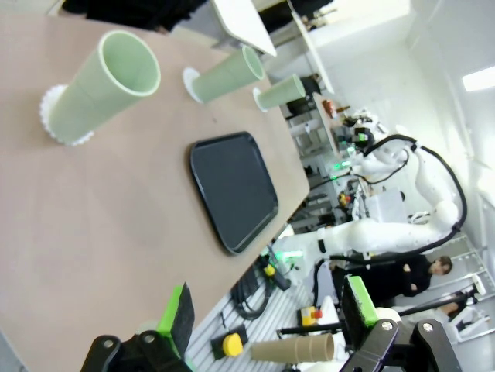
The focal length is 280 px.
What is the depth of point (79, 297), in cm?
29.5
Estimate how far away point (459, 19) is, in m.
2.16
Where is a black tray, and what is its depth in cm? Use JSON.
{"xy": [230, 176], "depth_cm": 68.9}
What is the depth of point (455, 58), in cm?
268.6
